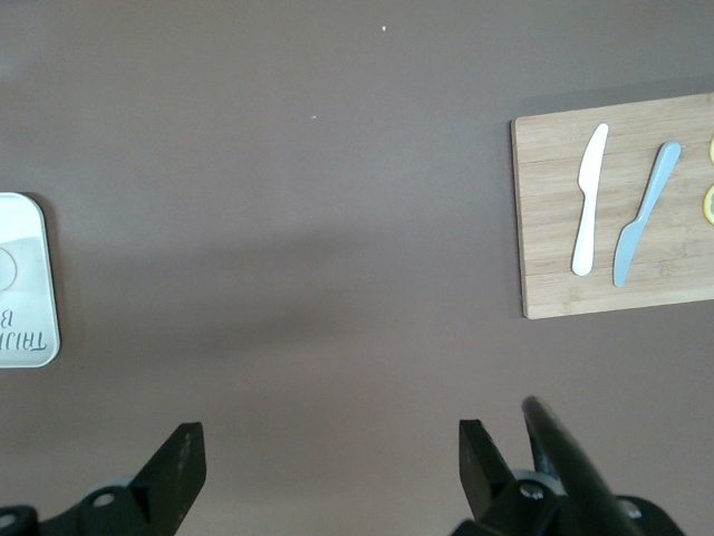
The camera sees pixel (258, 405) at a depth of 560 mm.
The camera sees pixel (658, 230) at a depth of 502 mm.
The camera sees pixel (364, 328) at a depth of 542 mm.
